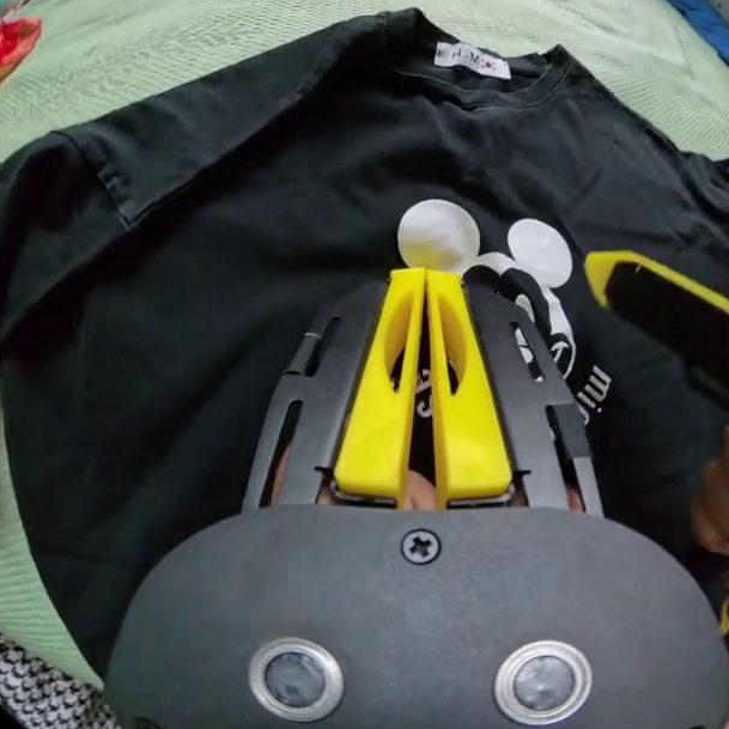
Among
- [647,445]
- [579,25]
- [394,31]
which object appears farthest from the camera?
[579,25]

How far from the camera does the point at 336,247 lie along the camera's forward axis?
0.571 ft

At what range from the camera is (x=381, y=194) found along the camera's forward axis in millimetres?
178

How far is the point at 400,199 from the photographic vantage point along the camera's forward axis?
180mm

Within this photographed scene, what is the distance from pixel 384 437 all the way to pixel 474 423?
0.068ft

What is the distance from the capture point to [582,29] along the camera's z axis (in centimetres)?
23.4

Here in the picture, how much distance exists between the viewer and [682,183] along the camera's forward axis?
0.206m

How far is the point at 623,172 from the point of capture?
0.664ft

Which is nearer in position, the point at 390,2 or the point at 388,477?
the point at 388,477

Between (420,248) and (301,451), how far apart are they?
0.142 metres

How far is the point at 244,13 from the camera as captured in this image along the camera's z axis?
0.617 ft

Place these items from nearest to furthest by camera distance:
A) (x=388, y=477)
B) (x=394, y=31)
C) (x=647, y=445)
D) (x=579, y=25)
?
1. (x=388, y=477)
2. (x=394, y=31)
3. (x=647, y=445)
4. (x=579, y=25)

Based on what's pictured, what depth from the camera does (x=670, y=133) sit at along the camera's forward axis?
8.57 inches

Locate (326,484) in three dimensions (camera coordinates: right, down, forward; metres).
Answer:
(-0.009, 0.026, 0.073)

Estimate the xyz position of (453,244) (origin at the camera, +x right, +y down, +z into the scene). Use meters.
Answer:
(0.051, -0.069, 0.183)

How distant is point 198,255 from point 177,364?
5.6 centimetres

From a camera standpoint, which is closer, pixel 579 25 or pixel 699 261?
pixel 699 261

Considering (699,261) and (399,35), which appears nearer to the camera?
(399,35)

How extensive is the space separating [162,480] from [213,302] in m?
0.095

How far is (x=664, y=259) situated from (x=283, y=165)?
301 millimetres

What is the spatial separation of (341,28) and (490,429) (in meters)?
0.249

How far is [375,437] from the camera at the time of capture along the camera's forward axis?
7.7 cm

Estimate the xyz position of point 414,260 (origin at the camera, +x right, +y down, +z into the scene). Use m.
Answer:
(0.027, -0.057, 0.179)
